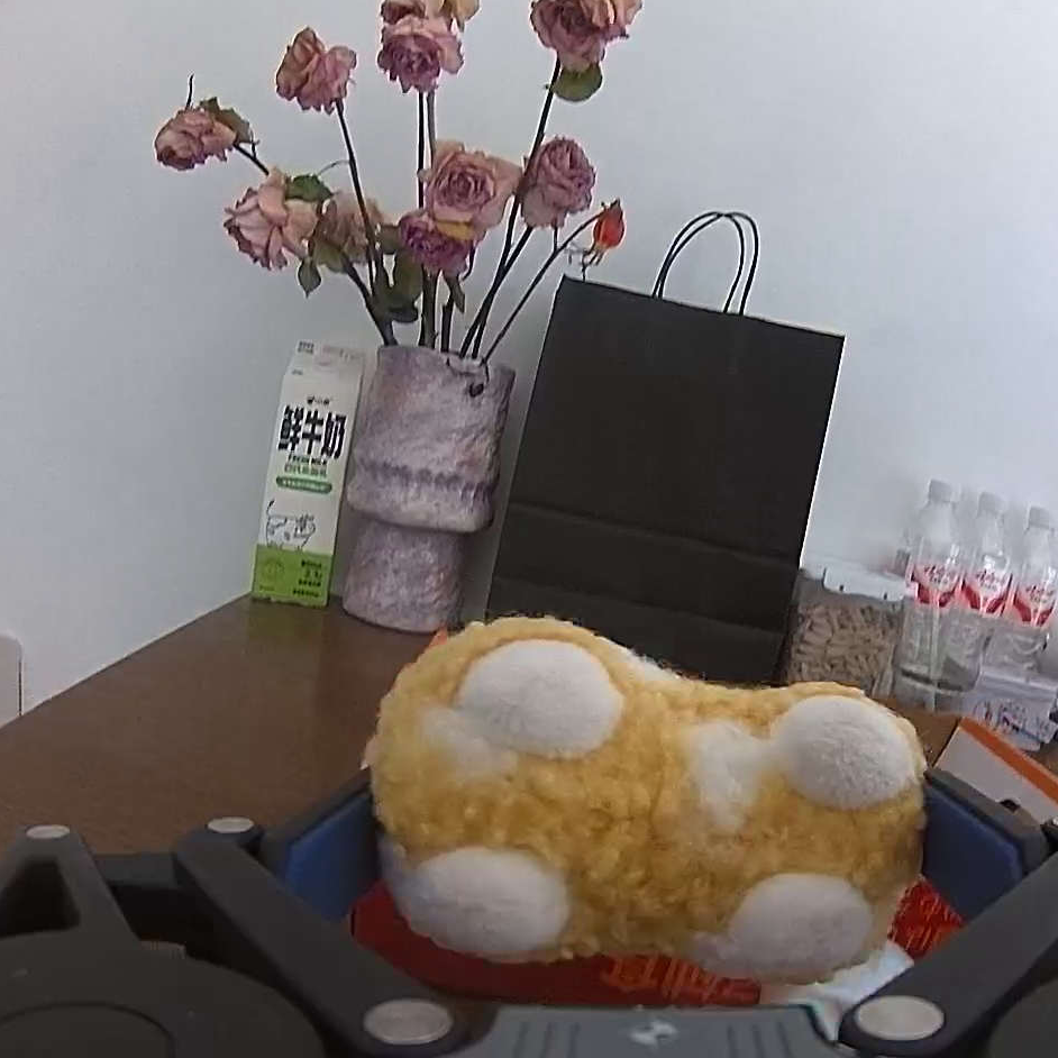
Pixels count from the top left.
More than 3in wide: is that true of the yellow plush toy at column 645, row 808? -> no
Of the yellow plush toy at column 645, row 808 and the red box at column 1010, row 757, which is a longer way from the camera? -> red box
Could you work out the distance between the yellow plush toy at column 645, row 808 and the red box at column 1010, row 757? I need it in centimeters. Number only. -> 39.6
